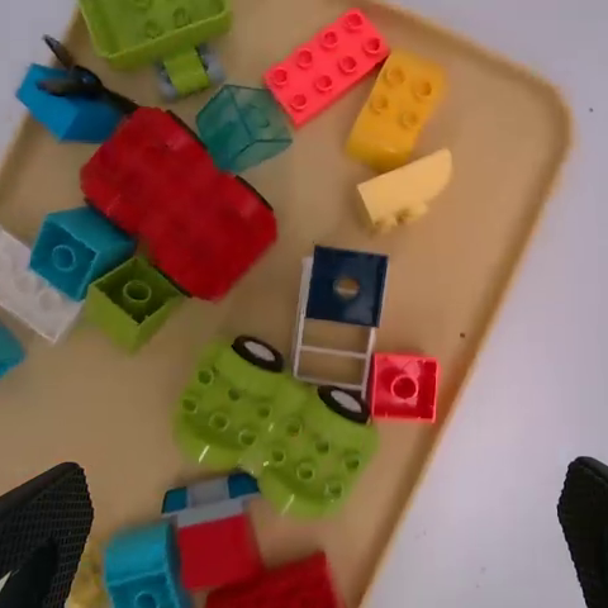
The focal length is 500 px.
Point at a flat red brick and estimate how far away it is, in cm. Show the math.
Pixel: (327, 67)
Opposite edges: (280, 102), (376, 29)
Span in the image = sqrt((376 - 280)^2 + (102 - 29)^2) = 121 px
Real span ≈ 6.3 cm
Distance = focal length * real span / span in the image = 500 * 6.3 / 121 = 26.0 cm
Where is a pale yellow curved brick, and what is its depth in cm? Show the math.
Pixel: (405, 189)
Opposite edges: (364, 211), (451, 174)
Span in the image = sqrt((451 - 364)^2 + (211 - 174)^2) = 95 px
Real span ≈ 4.7 cm
Distance = focal length * real span / span in the image = 500 * 4.7 / 95 = 24.7 cm
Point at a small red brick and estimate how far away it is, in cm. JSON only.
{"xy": [405, 388], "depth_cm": 24.5}
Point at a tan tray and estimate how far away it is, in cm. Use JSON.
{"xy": [527, 202], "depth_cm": 26.5}
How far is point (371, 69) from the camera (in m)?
0.258
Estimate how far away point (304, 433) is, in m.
0.234
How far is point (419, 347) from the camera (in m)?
0.265
